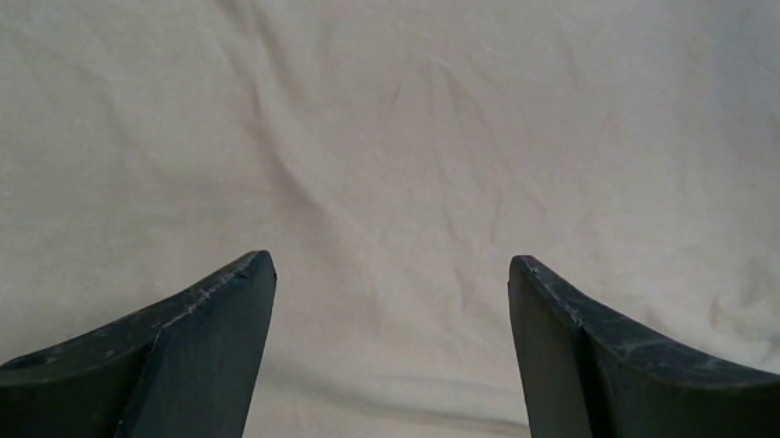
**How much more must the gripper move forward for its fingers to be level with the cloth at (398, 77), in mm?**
133

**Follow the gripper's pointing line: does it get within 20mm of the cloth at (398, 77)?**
no

